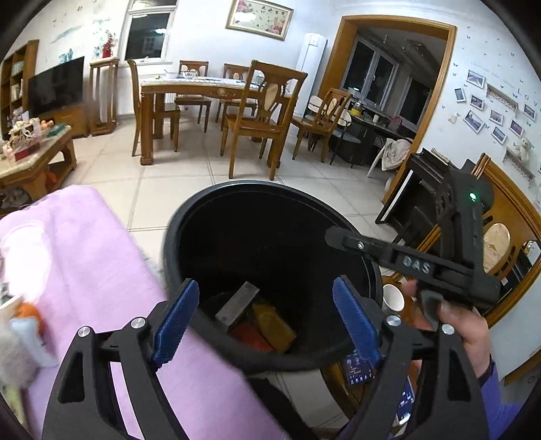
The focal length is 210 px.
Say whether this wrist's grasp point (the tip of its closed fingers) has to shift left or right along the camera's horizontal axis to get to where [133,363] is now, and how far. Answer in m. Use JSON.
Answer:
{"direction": "left", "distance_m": 0.044}

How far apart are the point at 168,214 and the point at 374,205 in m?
2.156

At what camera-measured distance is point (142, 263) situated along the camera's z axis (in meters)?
0.179

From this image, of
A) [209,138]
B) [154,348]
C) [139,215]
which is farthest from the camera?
[209,138]

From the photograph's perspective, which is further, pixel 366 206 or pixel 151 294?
pixel 366 206

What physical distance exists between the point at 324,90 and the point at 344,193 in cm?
230.4

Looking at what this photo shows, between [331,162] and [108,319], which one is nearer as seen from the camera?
[108,319]

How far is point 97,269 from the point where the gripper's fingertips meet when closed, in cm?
17.7

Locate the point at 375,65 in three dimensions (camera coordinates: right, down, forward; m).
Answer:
(2.459, -3.609, 3.085)

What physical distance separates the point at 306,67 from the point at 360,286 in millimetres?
3660

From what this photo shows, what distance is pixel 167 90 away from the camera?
126.8cm

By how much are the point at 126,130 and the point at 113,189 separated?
1624 mm

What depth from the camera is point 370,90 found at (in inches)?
139.31

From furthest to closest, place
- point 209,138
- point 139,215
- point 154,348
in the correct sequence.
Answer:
point 209,138 > point 139,215 > point 154,348

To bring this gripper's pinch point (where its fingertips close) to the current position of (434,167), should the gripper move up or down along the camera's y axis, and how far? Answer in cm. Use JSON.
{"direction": "up", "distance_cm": 53.2}

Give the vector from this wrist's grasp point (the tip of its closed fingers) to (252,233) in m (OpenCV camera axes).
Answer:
(-0.023, -0.025, 0.232)

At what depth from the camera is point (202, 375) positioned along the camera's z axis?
12.4 cm

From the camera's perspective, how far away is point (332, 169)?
8.728ft

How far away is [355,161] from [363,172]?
23.1 cm

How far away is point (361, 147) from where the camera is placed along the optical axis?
2888 millimetres

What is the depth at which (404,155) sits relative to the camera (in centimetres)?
202.8

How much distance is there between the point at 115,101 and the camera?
2090mm

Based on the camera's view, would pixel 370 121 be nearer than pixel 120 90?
No

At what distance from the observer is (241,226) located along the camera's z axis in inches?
13.59

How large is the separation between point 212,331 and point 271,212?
23.7 centimetres

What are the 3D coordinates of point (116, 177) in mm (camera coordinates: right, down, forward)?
(-1346, -452, 1496)

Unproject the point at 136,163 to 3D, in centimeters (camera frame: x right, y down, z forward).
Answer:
(-128.2, -63.8, 171.6)
